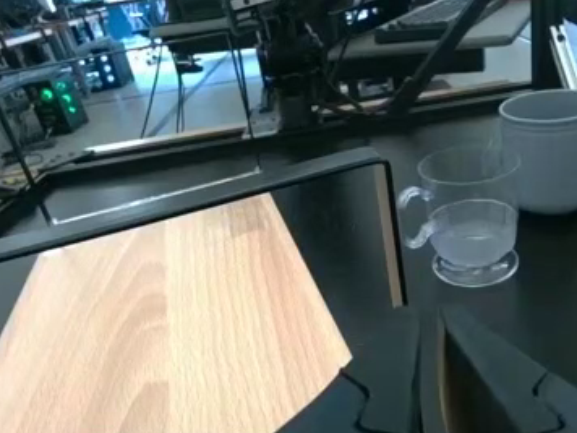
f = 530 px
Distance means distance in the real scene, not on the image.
Between the spot at (321, 381) and the spot at (504, 130), the distance is 27.2 cm.
The distance from the camera to the spot at (504, 130) is 41.3 cm.
Along the camera's viewing axis, the spot at (266, 166) is 70.1 cm out.
Weighing the spot at (334, 415) against the spot at (495, 222) for camera distance, the nearer is the spot at (334, 415).
The spot at (459, 198) appears at a camera distance of 34.4 cm.
The spot at (321, 381) lies at roughly 25.6 cm from the camera.
Relative to the camera, the spot at (81, 253) sits at a depth of 45.5 cm.
